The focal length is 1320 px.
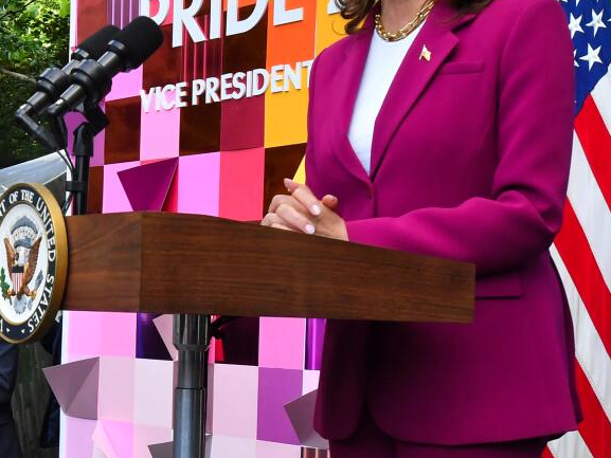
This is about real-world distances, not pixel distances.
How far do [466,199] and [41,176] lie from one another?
25.1 ft

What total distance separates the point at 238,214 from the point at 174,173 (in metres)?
0.41

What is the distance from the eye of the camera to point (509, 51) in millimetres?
1573

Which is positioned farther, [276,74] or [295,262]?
[276,74]

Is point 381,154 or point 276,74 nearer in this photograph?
point 381,154

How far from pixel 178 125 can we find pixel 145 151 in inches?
8.9

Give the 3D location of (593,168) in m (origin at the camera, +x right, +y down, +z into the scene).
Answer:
(0.67, -0.14, 3.10)

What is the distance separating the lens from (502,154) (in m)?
1.56

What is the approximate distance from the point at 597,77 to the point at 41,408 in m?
5.56

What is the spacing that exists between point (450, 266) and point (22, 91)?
1420 cm

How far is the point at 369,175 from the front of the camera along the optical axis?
5.39 ft

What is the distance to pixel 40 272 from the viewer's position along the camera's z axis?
4.50 ft

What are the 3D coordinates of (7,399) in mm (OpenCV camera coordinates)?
(-1087, 623, 4779)

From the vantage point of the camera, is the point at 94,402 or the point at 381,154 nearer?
the point at 381,154

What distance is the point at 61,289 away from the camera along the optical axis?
1.34m

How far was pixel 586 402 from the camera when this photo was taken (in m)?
3.03

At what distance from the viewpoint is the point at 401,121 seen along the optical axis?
160 centimetres

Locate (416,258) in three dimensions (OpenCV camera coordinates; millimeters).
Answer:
(117, 31, 1399)

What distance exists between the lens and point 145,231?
1.22 meters

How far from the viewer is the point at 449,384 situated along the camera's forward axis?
1.54 metres

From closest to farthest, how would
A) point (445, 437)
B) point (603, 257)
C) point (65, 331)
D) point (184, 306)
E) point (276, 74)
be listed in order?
point (184, 306) → point (445, 437) → point (603, 257) → point (276, 74) → point (65, 331)

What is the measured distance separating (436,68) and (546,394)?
408 millimetres

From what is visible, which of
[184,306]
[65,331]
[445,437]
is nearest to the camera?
[184,306]
